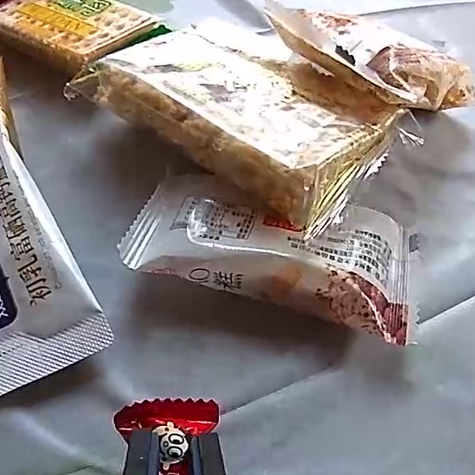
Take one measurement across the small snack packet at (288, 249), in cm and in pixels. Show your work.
Real size ≈ 8.7 cm
Edge pixels: (144, 208), (410, 284)
Size in pixels = sqrt((410 - 144)^2 + (284 - 208)^2) = 277 px
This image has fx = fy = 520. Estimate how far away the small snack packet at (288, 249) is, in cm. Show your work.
Distance from the camera = focal length * real size / size in pixels = 520 * 8.7 / 277 = 16.3 cm
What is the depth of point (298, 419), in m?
0.139
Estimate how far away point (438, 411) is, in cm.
13.6
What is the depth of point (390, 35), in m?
0.167
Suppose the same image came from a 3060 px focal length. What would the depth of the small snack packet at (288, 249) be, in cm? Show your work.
Distance from the camera = focal length * real size / size in pixels = 3060 * 8.7 / 277 = 96.1 cm
